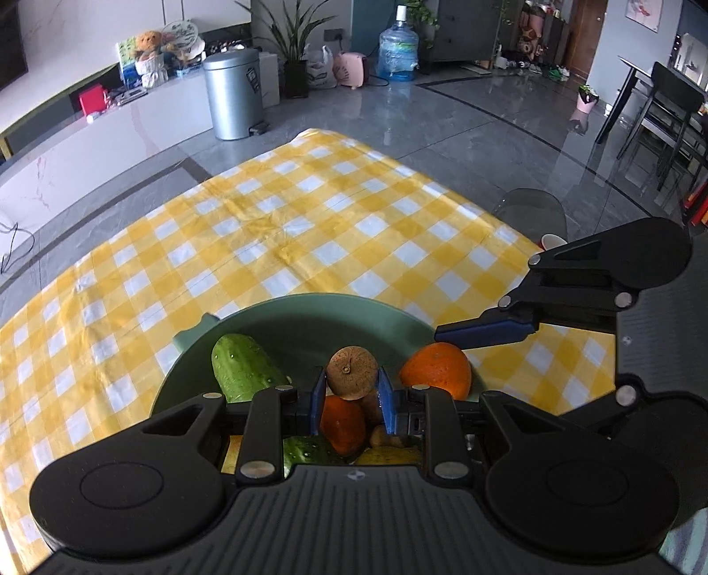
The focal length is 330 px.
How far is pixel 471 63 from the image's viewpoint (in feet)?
8.468

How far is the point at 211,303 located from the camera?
0.292 metres

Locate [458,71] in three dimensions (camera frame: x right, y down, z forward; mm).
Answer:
(919, -1996, 2346)

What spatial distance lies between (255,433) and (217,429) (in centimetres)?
1.6

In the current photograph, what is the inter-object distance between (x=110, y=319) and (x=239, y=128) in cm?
129.4

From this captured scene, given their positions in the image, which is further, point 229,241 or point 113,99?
point 113,99

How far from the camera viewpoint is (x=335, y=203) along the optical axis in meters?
0.386

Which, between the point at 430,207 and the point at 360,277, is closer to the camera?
the point at 360,277

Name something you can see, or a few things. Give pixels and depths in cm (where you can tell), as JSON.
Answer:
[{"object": "checked cloth", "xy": [310, 212], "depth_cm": 37.6}, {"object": "green bowl", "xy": [310, 305], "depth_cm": 20.9}, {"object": "round brown fruit", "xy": [353, 373], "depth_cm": 15.4}, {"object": "orange", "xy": [436, 369], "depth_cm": 15.7}, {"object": "cucumber", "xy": [246, 372], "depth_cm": 16.0}, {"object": "red cup", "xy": [553, 241]}]

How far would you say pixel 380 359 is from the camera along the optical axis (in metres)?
0.233

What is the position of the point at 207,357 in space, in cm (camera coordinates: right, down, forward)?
(-9.0, 3.7, 18.4)

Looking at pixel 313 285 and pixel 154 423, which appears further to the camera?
pixel 313 285

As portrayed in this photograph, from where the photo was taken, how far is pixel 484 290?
1.037 ft

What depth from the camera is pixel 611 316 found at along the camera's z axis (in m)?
0.101

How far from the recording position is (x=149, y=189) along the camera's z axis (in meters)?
1.090

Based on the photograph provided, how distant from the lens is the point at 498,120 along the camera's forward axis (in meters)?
1.661

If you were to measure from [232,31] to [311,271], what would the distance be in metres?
1.806

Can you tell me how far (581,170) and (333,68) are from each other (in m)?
1.580
